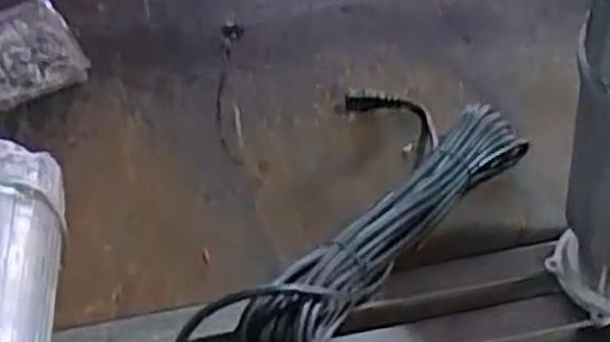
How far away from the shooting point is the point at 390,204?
76.4 centimetres

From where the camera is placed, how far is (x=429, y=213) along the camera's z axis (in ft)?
2.557

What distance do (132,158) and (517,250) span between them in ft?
1.638

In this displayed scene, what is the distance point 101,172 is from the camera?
3.379 feet

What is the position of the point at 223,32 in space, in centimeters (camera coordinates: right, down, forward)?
(-10.6, -18.2, 109.8)

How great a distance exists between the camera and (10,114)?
3.552 feet

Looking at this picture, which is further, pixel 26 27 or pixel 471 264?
pixel 26 27

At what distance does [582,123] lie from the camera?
63.2 cm

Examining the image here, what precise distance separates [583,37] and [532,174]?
0.907 ft

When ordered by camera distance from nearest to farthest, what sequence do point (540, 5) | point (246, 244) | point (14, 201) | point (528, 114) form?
point (14, 201) < point (246, 244) < point (528, 114) < point (540, 5)

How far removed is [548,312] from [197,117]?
55.1cm

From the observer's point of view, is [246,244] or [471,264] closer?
[471,264]

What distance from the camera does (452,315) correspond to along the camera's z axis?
2.402ft

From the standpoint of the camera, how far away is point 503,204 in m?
0.834

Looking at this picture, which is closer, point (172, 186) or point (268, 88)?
point (172, 186)

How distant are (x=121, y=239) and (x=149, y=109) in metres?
0.257

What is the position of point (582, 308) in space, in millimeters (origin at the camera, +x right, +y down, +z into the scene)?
(242, 120, 718)

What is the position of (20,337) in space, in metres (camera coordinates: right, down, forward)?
(-0.215, 0.126, 0.662)

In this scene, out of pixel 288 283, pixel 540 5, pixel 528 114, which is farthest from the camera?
pixel 540 5

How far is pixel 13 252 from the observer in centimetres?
69.3

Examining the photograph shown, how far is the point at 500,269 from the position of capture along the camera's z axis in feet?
2.510

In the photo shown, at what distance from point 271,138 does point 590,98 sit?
0.446 metres

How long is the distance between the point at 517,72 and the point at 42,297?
0.635 metres
